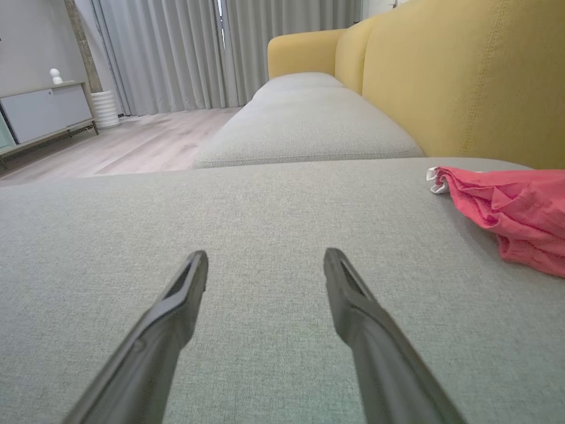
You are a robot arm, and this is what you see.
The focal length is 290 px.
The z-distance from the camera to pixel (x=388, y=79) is 107.0 cm.
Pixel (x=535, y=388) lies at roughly 16.0 cm from the camera.
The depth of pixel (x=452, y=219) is 30.0 cm.
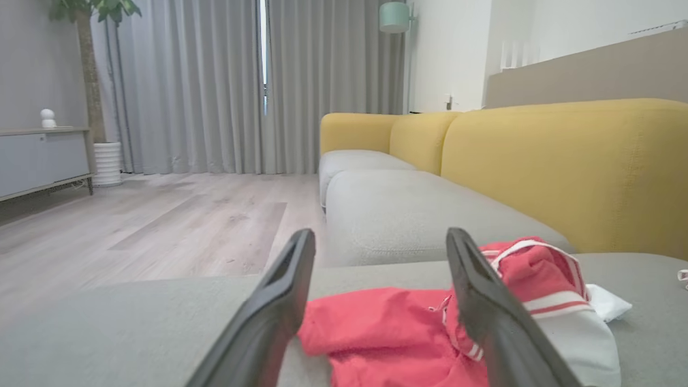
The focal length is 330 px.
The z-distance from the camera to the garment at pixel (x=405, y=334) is 28.6 cm.
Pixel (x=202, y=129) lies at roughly 373.6 cm from the camera.
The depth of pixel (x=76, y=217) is 211.1 cm.
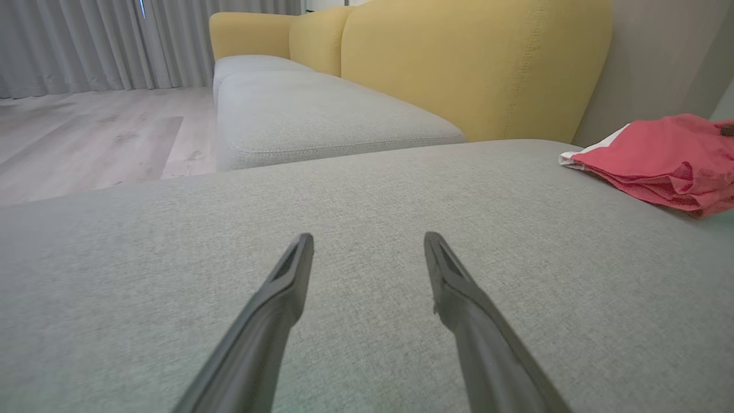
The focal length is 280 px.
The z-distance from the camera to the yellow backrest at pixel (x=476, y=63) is 67.7 cm.
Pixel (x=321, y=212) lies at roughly 22.6 cm from the camera.
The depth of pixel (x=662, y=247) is 22.4 cm.
